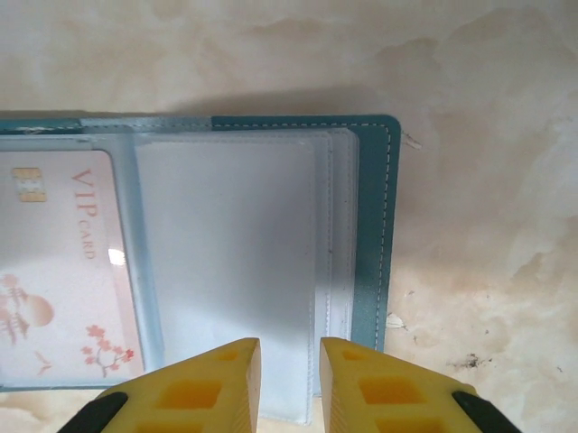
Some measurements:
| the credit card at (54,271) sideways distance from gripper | 8.1 centimetres left |
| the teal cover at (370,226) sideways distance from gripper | 2.9 centimetres right |
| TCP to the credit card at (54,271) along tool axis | 3.3 centimetres |
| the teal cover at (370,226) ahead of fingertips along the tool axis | 4.4 centimetres |
